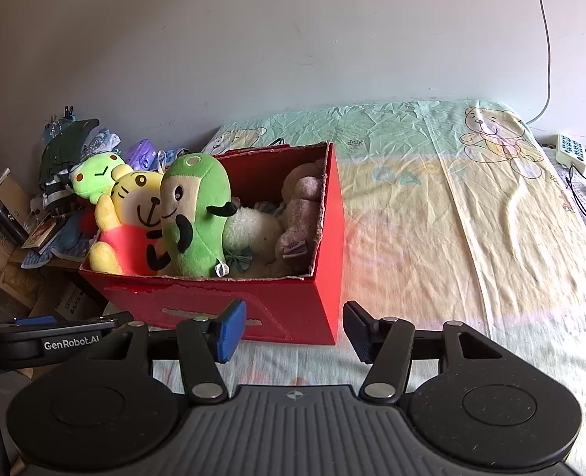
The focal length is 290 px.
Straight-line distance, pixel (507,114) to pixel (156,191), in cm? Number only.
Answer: 72.6
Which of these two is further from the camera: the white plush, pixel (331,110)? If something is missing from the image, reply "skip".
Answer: pixel (331,110)
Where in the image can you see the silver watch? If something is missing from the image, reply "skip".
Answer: skip
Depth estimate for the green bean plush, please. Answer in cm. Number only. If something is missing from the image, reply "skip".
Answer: 26.1
